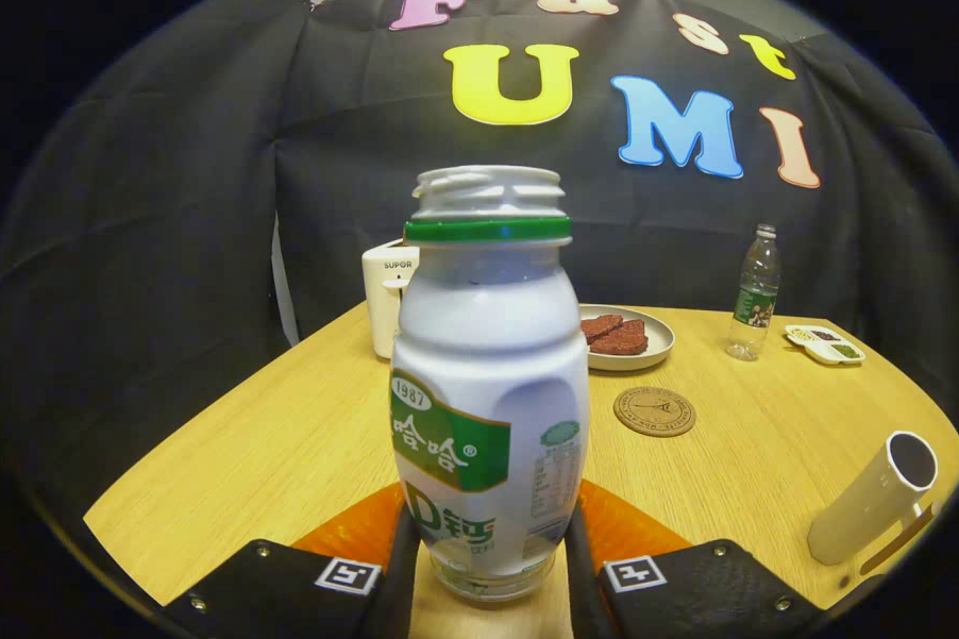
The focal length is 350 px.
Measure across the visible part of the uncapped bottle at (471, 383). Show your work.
True span ≈ 4.8 cm
Opposite edges: (390, 383), (588, 383)
Span in the image = 588 - 390 = 198 px
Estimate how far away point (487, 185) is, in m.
0.066
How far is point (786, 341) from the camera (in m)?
0.470
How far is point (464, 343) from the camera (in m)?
0.071
